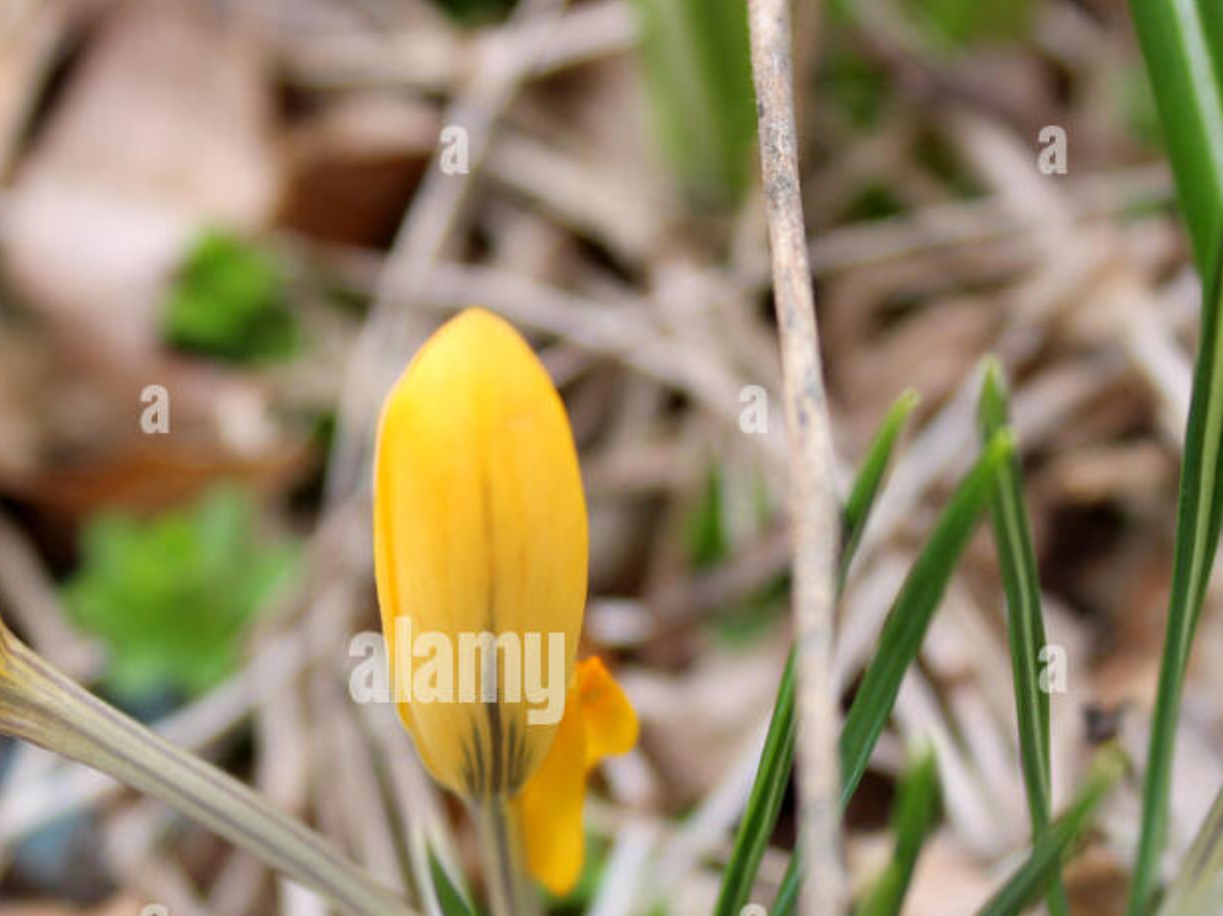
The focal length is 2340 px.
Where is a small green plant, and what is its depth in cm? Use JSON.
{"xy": [174, 593], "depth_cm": 17.3}
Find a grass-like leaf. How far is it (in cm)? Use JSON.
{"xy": [1192, 537], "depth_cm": 11.4}
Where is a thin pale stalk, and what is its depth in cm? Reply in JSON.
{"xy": [222, 813], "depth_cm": 12.1}
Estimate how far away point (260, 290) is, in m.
0.187
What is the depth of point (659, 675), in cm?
17.2
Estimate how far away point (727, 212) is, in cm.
18.6
